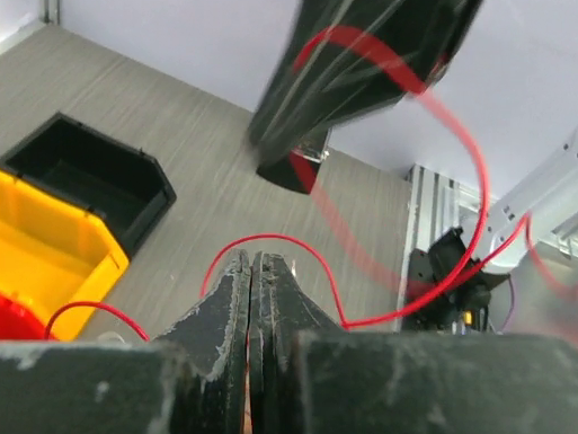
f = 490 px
point x=92, y=116 camera depth:
725 millimetres
d(point x=92, y=116, point x=94, y=97):
46 millimetres
camera range to point x=444, y=327:
670 millimetres
point x=3, y=191 camera depth:
525 millimetres
camera range to point x=88, y=99:
746 millimetres
range to point x=381, y=311:
673 millimetres
